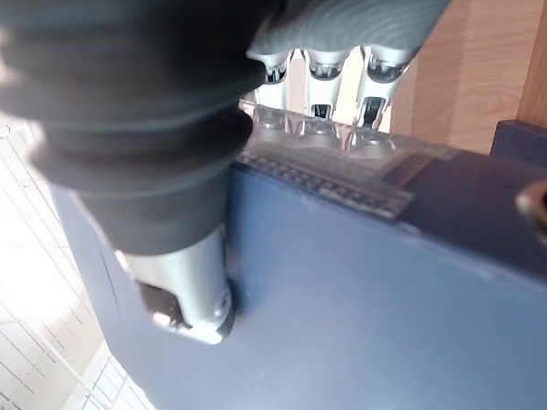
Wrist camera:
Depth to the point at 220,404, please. 13.6 cm or so.
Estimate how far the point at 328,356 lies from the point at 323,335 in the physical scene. About 0.8 cm.
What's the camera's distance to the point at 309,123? That's 10.2 cm.
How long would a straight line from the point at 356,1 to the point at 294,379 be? roughly 11.0 cm
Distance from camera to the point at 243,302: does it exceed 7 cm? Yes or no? yes
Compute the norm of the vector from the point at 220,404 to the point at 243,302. Around 8.1 cm, point to point.
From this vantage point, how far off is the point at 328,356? Somewhere near 8.1 cm.
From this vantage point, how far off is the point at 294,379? About 9.4 cm from the camera.
